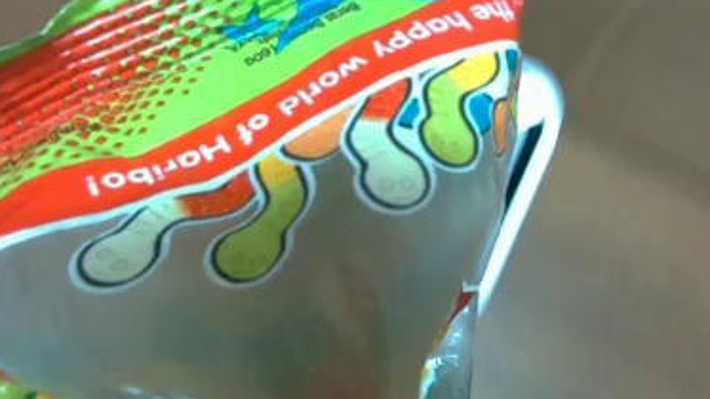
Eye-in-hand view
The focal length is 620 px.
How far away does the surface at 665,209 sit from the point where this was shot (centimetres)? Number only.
37.4
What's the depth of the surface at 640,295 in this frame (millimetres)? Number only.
352
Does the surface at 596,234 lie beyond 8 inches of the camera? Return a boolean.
true
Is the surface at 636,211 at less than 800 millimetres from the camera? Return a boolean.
true
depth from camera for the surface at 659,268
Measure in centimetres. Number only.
35.9
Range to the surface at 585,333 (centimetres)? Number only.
34.0
